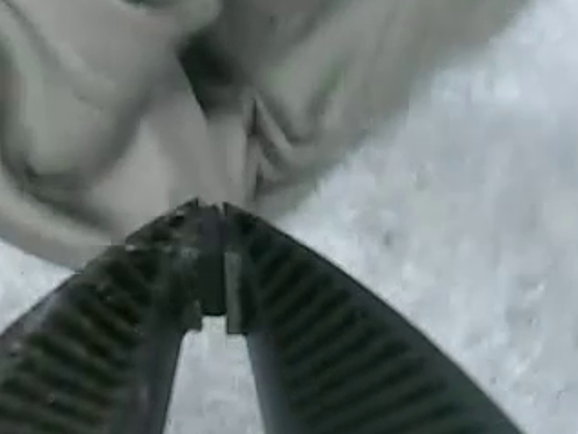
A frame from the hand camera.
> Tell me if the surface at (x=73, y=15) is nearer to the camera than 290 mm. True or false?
true
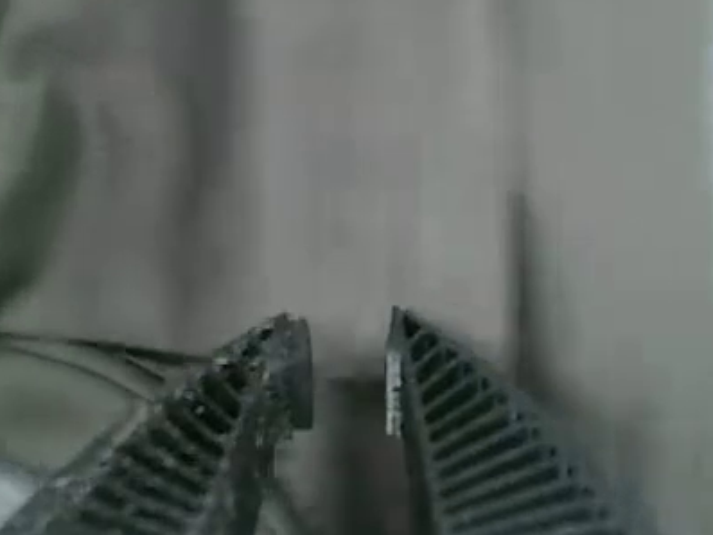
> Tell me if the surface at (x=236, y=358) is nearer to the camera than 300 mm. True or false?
true
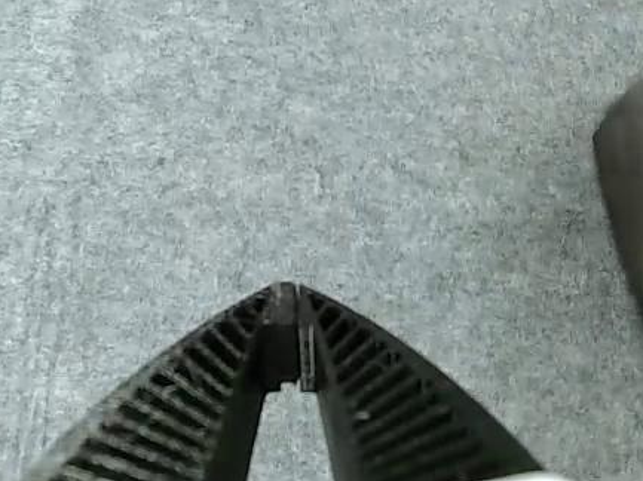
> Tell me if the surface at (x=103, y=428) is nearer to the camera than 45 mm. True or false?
false
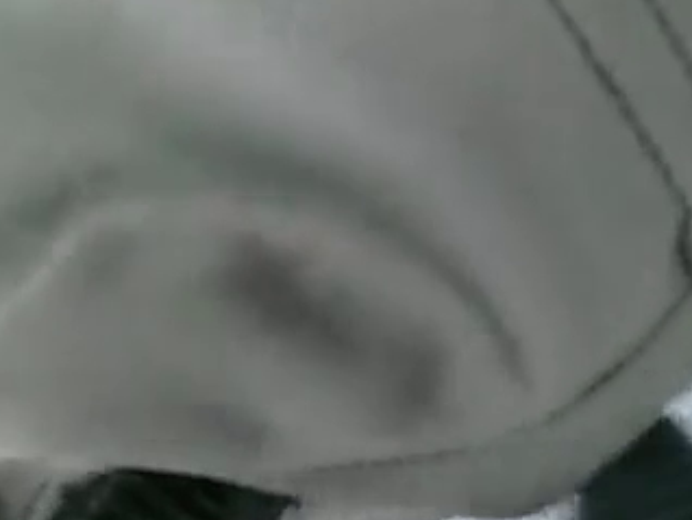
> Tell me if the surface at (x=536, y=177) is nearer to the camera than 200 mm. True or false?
true
